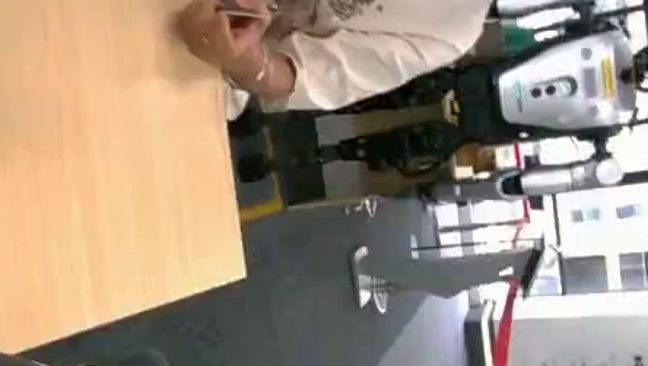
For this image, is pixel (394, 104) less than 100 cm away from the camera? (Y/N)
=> N
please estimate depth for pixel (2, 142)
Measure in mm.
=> 409 mm from the camera.
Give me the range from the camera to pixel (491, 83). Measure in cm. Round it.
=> Around 218 cm.
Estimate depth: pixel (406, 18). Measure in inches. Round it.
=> The camera is 39 in from pixel (406, 18).
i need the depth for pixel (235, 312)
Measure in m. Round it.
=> Estimated at 2.29 m.
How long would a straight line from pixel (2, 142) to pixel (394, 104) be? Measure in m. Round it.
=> roughly 2.12 m
